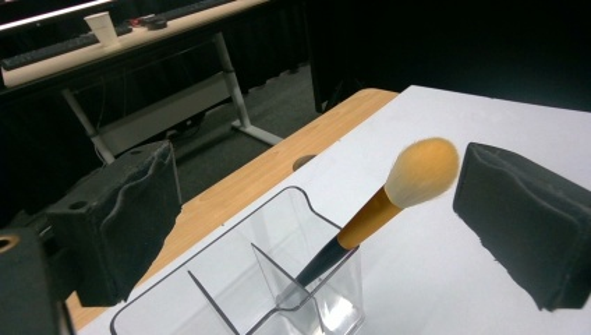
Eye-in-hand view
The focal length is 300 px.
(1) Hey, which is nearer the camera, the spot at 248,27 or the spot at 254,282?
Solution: spot at 254,282
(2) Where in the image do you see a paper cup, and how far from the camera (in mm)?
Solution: 102,27, 998 mm
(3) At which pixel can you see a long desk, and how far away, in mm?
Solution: 140,38, 988 mm
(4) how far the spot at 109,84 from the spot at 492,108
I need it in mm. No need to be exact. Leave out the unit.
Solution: 1612
